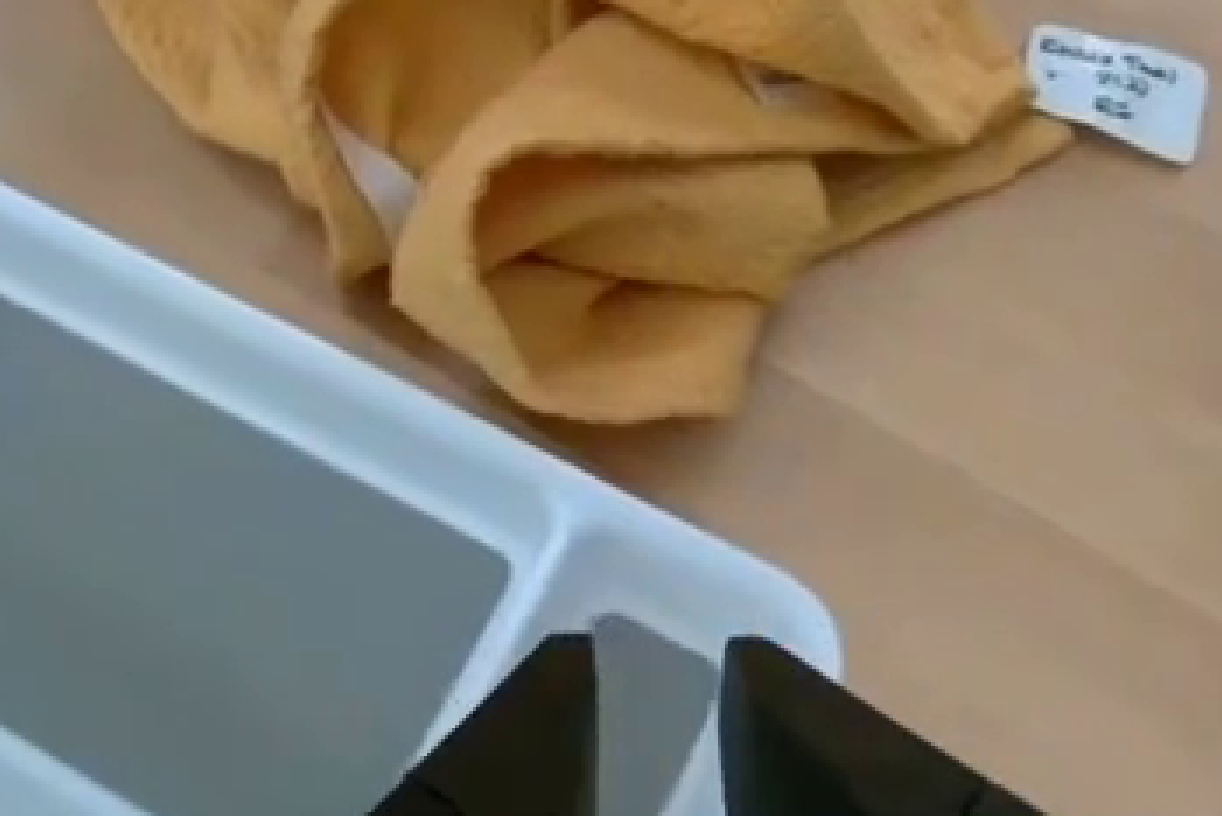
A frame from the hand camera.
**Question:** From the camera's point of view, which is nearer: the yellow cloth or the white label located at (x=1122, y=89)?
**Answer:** The yellow cloth, I think.

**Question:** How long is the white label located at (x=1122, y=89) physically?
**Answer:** Estimated 0.050 metres.

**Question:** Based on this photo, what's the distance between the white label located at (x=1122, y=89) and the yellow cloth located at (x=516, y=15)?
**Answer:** Straight line: 0.169 metres.

